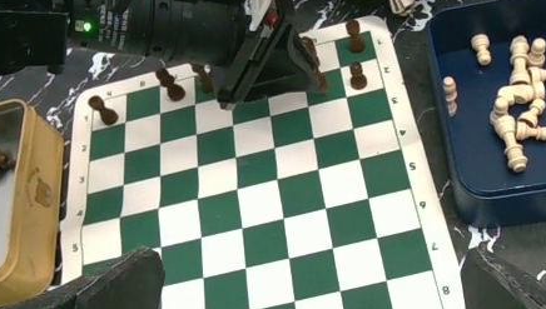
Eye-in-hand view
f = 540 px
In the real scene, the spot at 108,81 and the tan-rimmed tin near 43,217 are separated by 6.7 inches, point to point.
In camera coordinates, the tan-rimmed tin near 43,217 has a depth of 19.8 inches.
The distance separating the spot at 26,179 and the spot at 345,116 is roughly 11.2 inches.
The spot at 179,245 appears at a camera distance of 18.7 inches.
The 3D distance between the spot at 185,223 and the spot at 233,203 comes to 1.8 inches.
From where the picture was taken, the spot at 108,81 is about 23.9 inches away.
